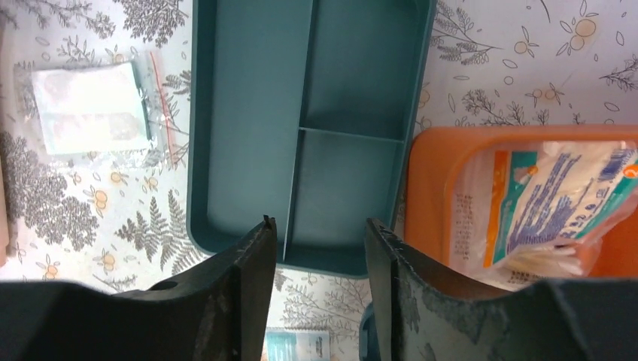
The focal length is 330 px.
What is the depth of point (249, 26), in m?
0.237
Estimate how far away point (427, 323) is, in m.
0.058
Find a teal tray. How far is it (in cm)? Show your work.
Pixel: (308, 65)
Edge pixels: (190, 131), (410, 139)
Apparent size = √((410 − 190)² + (139 − 131)²) = 220 px
Physical size ≈ 15.5 cm
Depth = focal length × physical size / apparent size = 330 × 15.5 / 220 = 23.2 cm
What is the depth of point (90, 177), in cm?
27.9
